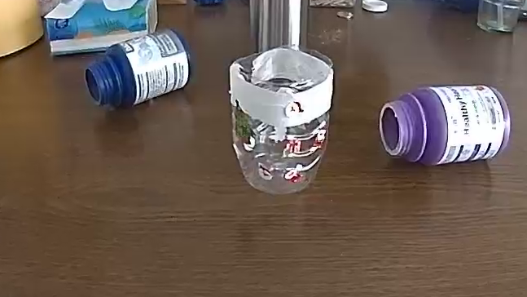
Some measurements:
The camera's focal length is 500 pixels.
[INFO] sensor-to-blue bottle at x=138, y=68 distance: 0.438 m
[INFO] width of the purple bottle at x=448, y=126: 0.062 m
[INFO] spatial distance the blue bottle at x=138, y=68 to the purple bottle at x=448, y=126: 0.274 m
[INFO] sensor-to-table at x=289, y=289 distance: 0.296 m
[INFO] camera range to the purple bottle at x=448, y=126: 0.368 m
